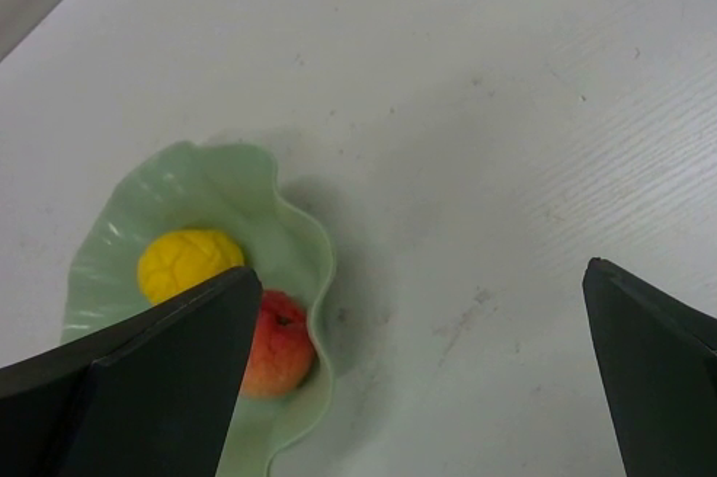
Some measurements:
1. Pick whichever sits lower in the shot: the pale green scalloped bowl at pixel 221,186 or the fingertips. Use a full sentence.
The fingertips are lower in the shot.
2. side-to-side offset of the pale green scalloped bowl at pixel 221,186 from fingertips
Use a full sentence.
Measured sideways from the fingers, the position of the pale green scalloped bowl at pixel 221,186 is 5.3 inches left.
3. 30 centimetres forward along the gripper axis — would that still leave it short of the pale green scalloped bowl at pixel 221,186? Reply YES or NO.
NO
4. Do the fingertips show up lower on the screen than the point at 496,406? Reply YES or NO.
NO.
